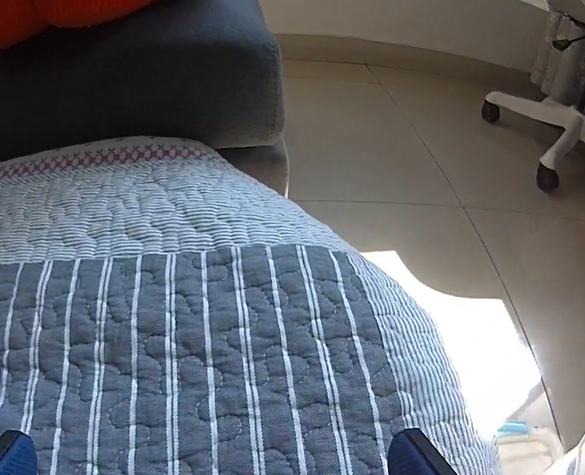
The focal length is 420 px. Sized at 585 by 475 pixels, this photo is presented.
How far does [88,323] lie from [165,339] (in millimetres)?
49

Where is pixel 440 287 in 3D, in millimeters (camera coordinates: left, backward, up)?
(-237, -644, -71)

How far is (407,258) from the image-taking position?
68.2 centimetres

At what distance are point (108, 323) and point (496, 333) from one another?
567mm

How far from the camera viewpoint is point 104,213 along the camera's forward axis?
288mm

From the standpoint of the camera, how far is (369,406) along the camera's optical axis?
0.675 feet

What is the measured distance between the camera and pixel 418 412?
0.206 metres

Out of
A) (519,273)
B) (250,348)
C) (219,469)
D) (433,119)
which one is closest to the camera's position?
(219,469)

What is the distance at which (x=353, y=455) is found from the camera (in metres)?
0.188

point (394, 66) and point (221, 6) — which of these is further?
point (394, 66)

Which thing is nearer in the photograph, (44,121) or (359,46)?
(44,121)

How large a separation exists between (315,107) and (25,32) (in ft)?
2.700

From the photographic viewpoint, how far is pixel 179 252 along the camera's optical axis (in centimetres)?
27.0

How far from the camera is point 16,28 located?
0.270m

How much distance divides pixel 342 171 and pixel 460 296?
1.117 ft

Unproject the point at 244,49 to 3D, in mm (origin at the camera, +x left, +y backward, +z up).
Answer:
(35, -344, 166)

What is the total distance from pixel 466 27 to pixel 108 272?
148.3 cm

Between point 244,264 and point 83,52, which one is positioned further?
point 83,52

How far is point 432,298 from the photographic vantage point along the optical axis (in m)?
0.625

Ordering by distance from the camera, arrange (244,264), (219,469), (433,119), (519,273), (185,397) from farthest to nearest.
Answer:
(433,119), (519,273), (244,264), (185,397), (219,469)

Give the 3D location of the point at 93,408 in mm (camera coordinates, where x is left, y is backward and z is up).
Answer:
(103, -191, -89)

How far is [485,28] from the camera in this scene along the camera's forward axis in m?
1.272

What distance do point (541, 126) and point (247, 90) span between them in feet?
4.040
